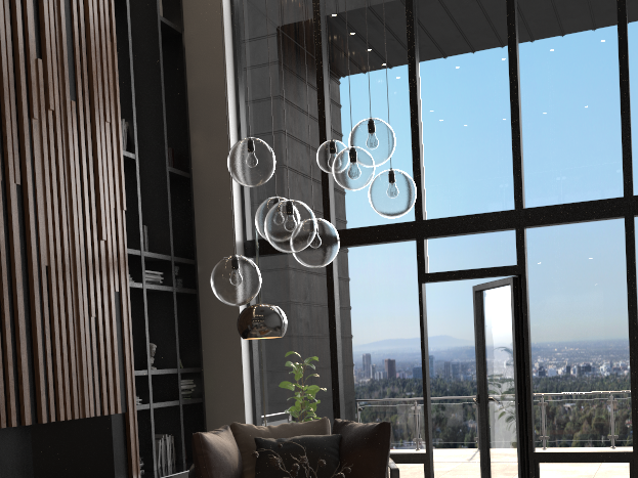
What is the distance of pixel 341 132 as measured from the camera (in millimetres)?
8531

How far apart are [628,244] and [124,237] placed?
403 centimetres

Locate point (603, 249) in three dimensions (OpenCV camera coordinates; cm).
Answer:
(234, 10, 759)

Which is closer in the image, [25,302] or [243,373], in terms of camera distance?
[25,302]

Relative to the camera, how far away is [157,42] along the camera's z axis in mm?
8450

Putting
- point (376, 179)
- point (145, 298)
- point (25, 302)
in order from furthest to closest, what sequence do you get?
point (145, 298) > point (25, 302) > point (376, 179)

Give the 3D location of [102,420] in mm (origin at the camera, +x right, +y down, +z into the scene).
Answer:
(-1665, 1379, 6723)

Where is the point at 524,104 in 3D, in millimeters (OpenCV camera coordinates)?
(1724, -1096, 7961)

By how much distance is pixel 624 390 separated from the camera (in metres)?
7.39

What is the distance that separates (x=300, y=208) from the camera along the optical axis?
160 inches

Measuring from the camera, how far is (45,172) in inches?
250

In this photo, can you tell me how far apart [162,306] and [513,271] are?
312cm

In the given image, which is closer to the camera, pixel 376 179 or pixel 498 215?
pixel 376 179

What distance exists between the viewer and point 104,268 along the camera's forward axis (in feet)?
22.6

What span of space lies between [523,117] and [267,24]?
8.55 feet

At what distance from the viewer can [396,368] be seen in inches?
318

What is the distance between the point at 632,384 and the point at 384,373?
211cm

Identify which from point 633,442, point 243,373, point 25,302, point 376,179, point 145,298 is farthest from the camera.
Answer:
point 243,373

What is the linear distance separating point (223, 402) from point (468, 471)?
3.22m

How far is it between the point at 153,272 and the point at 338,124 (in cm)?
219

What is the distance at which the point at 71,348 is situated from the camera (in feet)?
20.8

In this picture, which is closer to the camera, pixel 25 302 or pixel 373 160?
pixel 373 160

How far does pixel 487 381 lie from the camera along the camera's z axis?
8.34 meters
